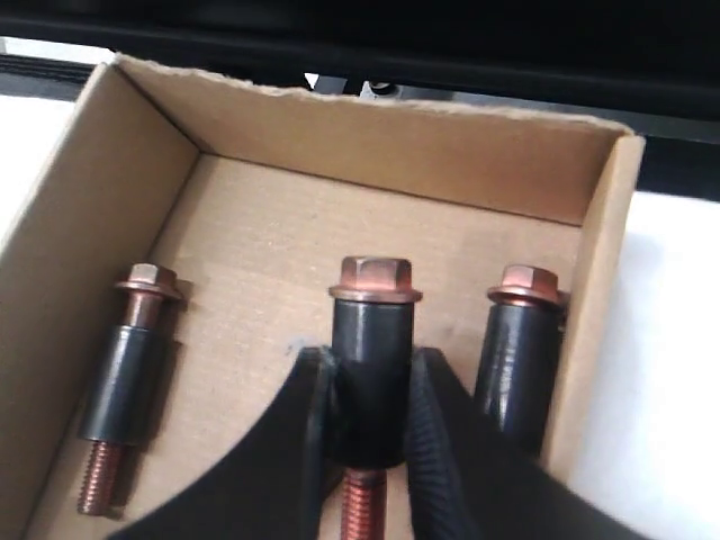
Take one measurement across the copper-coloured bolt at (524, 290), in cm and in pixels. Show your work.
Physical size ≈ 1.0 cm
Edges: (524, 305), (526, 266)
Size in pixels = √((526 - 524)² + (305 - 266)²) = 39 px
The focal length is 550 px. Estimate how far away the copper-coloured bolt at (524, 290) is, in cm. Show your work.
Distance = focal length · physical size / size in pixels = 550 · 1.0 / 39 = 14.1 cm
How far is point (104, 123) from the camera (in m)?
0.164
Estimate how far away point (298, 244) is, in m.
0.181
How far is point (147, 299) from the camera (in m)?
0.174
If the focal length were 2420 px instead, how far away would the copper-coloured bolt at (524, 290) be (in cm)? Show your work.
Distance = focal length · physical size / size in pixels = 2420 · 1.0 / 39 = 62.1 cm
